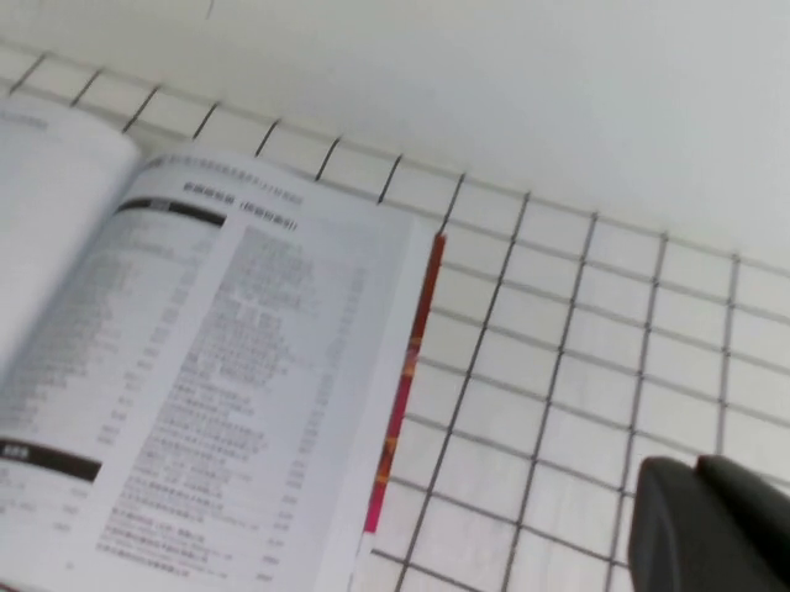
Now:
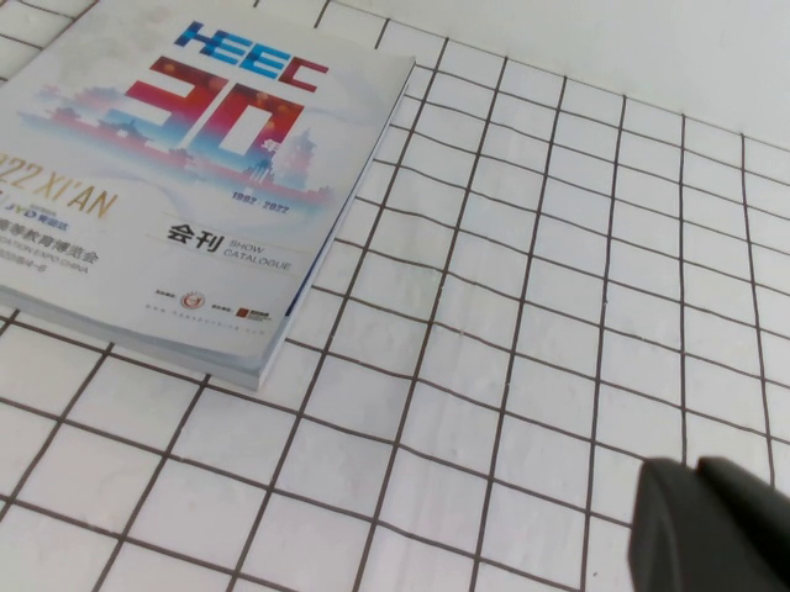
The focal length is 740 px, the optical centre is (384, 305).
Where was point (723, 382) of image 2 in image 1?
out of view
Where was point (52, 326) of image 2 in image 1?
out of view
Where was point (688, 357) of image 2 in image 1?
out of view
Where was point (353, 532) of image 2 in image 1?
out of view
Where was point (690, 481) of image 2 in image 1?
on the gripper
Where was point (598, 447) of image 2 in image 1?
out of view
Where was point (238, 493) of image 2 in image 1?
out of view
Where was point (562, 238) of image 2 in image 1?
hidden
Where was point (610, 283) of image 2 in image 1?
hidden
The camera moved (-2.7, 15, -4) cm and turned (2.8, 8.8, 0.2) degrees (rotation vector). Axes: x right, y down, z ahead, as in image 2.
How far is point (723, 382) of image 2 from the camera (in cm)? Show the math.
Match in image 1: out of view, so can't triangulate
Depth by eye ≈ 41.5 cm
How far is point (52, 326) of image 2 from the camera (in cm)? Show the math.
Match in image 1: out of view, so can't triangulate
Depth by eye ≈ 34.5 cm
